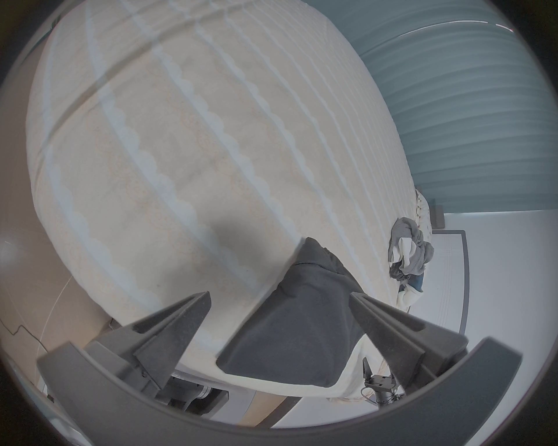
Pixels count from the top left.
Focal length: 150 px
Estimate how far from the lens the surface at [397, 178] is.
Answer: 55.8 cm.
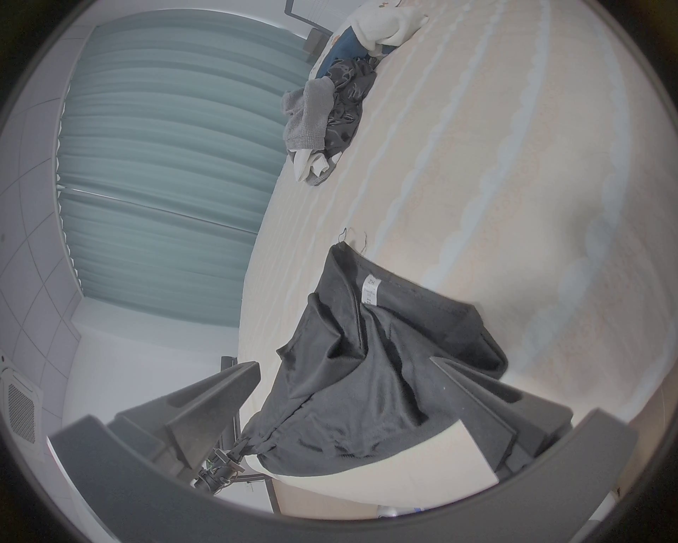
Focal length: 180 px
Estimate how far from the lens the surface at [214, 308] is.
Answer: 212.6 cm.
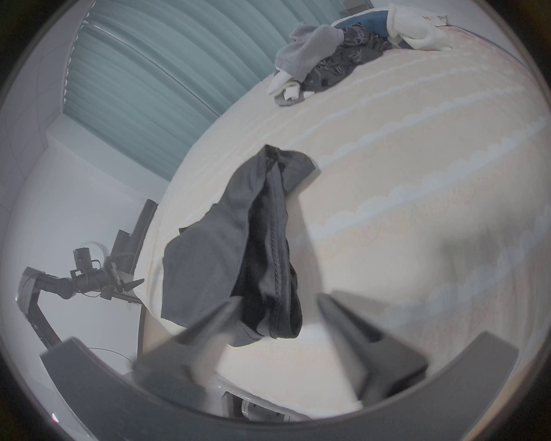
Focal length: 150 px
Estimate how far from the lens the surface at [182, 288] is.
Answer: 22.4 cm.
